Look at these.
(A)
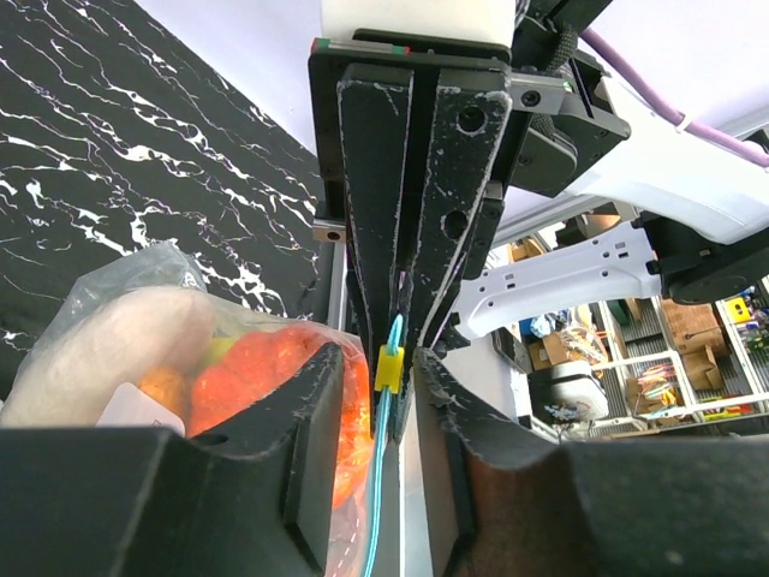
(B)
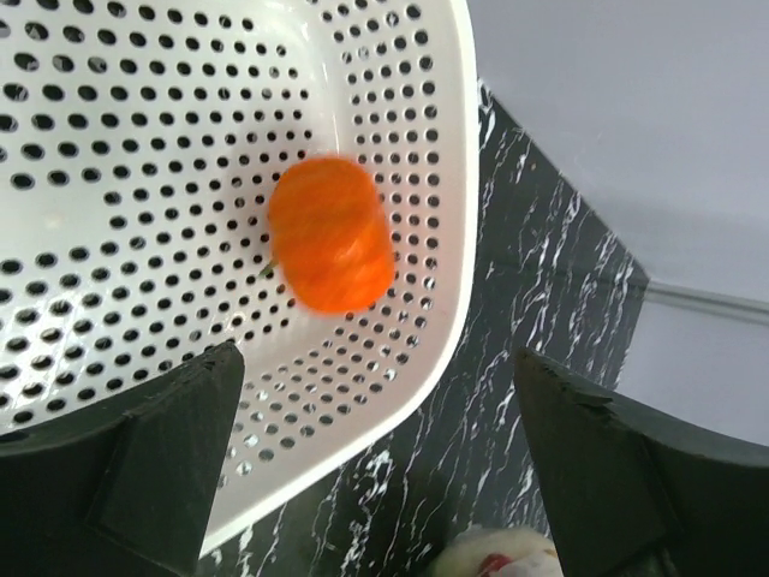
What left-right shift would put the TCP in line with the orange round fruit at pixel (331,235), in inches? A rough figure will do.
left 1

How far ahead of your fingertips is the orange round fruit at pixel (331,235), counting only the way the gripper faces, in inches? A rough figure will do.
3

